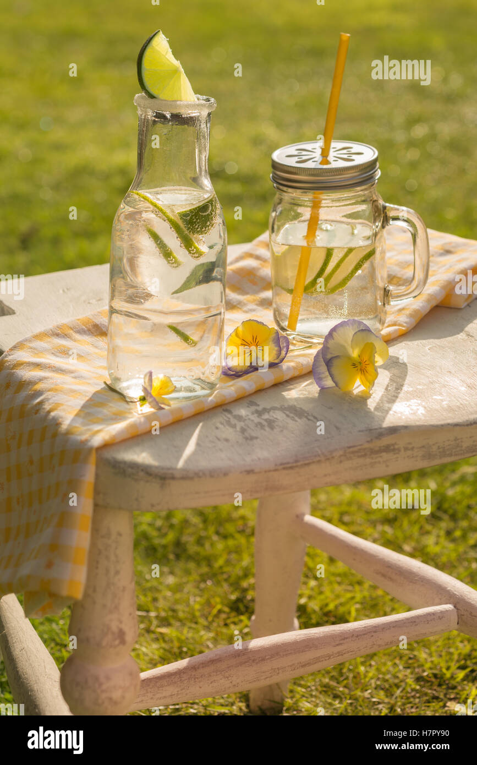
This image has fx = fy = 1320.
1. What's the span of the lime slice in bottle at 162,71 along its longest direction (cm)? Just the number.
4.2
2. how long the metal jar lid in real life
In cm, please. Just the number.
7.3
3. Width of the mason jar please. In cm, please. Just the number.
10.9
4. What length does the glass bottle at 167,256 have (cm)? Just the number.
18.9
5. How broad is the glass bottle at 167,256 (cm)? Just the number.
7.2
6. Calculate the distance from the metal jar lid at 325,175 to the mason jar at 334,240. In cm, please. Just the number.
4.7
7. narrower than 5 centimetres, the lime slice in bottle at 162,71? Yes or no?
Yes
